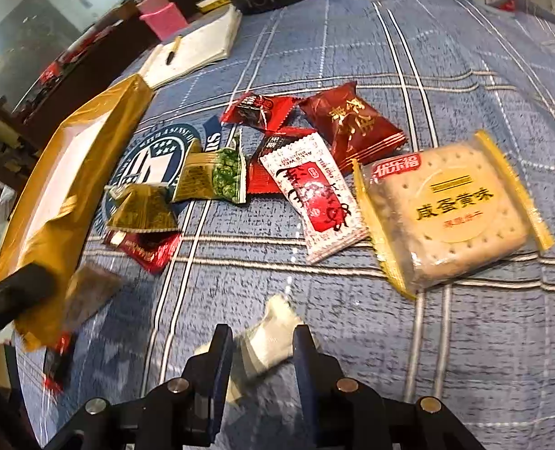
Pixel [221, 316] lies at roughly 15 cm from the camera.
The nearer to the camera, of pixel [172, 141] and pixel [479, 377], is pixel [479, 377].
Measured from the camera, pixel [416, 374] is 10 cm away.
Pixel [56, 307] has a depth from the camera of 10 cm.
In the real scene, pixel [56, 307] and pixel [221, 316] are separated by 9 cm, point to point.
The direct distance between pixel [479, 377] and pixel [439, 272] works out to 6 cm.
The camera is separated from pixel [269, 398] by 12 cm.
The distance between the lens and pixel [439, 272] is 11 cm.
